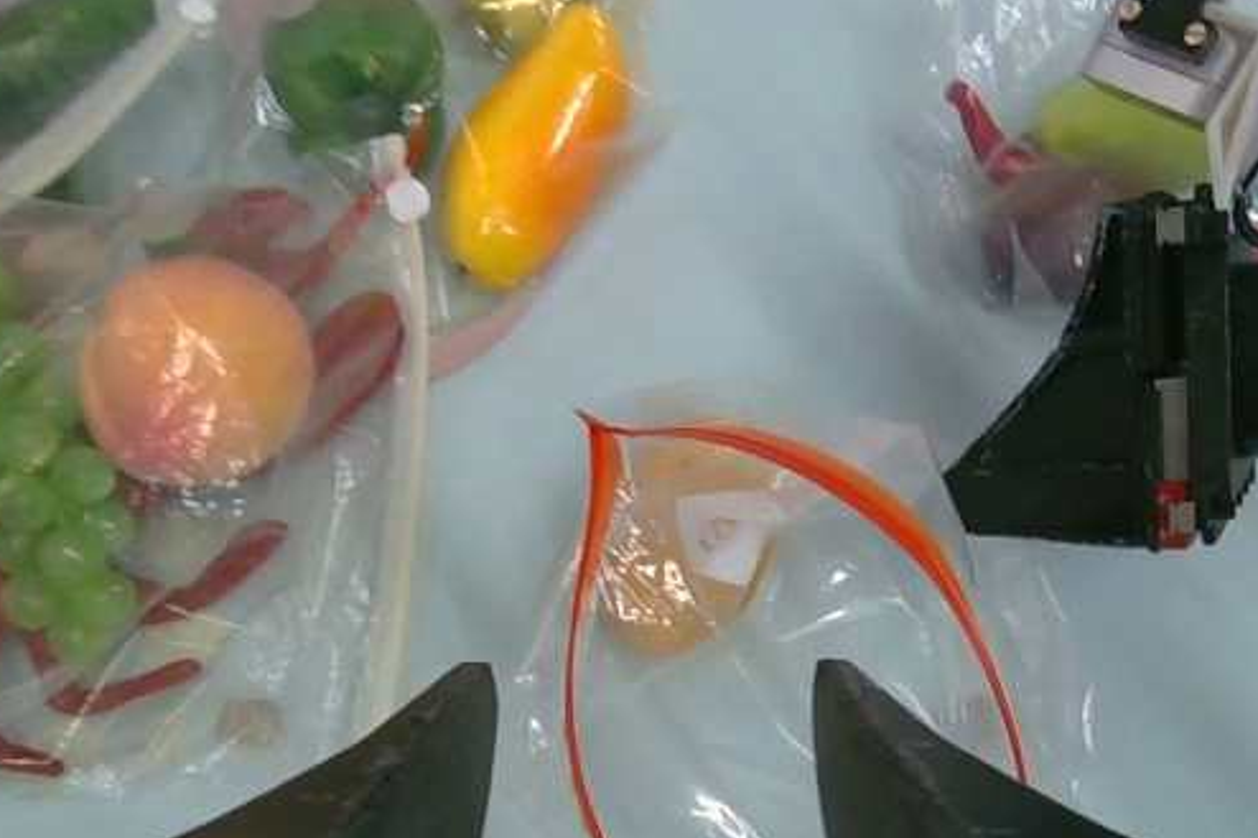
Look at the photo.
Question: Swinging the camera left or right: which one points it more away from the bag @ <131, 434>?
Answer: Right

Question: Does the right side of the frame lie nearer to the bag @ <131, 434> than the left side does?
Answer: No

